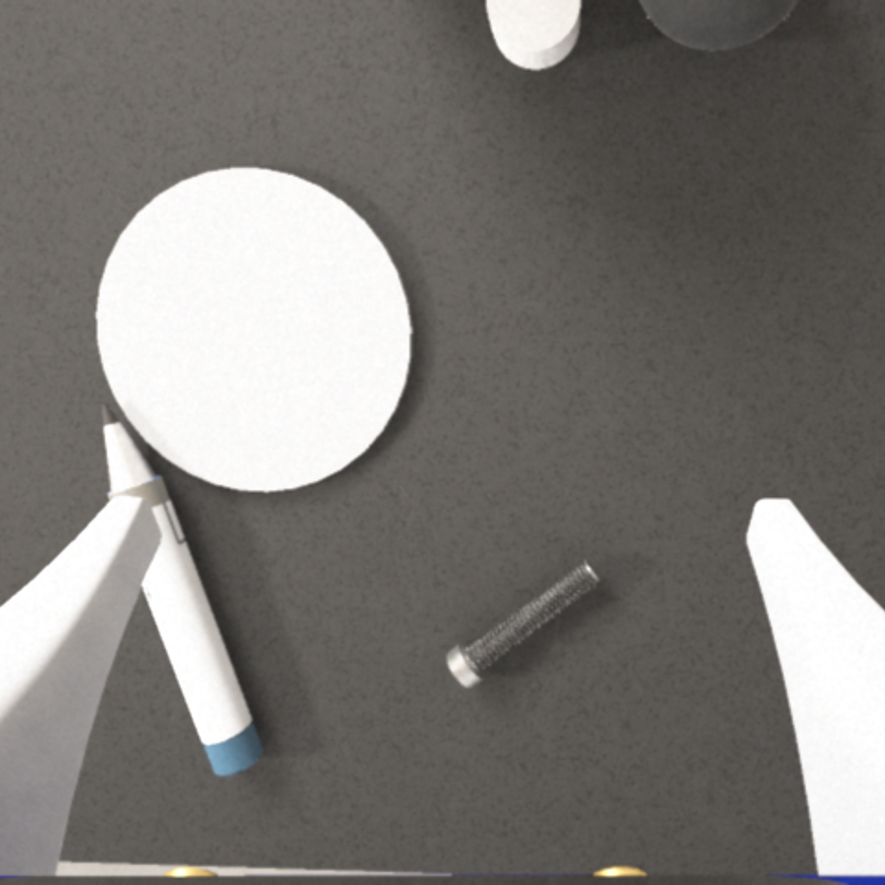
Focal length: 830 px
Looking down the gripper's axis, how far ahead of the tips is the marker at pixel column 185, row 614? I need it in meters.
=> 0.060 meters
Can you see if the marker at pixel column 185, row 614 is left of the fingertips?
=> yes
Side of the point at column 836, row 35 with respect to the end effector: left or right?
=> right
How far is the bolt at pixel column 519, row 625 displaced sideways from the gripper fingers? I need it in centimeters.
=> right 1.0 centimeters
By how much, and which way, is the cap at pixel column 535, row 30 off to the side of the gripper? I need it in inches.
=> right 0.6 inches
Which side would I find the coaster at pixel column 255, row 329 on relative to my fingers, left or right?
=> left
